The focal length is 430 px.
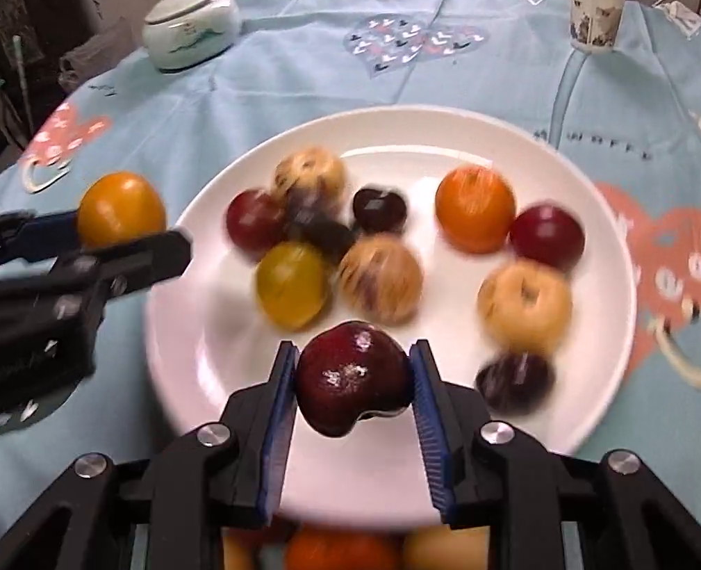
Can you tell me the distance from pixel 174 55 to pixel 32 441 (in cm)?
46.0

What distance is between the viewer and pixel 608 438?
0.550 ft

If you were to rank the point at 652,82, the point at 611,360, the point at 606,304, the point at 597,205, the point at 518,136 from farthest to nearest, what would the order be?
1. the point at 652,82
2. the point at 518,136
3. the point at 597,205
4. the point at 606,304
5. the point at 611,360

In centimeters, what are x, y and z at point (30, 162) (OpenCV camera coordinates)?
(-37.3, -13.1, 37.7)

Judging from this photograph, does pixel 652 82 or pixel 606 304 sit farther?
pixel 652 82

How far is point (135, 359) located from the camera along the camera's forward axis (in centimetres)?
23.4

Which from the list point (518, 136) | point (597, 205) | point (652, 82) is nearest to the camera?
point (597, 205)

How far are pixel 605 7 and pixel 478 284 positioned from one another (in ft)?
1.161

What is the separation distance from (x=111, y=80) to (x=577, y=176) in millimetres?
586

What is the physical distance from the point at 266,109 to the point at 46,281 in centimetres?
32.2

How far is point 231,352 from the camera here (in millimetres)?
222

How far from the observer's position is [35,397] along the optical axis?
0.247 ft

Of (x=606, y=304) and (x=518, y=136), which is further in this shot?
(x=518, y=136)

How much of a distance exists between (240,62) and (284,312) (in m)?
0.375

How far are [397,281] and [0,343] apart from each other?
160 millimetres

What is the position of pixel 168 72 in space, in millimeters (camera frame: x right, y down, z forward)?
(-245, -276, 479)

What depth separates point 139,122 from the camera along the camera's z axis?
0.402 m

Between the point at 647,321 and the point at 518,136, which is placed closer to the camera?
the point at 647,321

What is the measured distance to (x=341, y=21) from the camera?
0.471m

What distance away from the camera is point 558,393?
174 millimetres

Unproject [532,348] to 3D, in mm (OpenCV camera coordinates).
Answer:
(81, 30, 177)

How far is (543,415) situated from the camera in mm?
169

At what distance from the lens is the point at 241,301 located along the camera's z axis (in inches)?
9.47
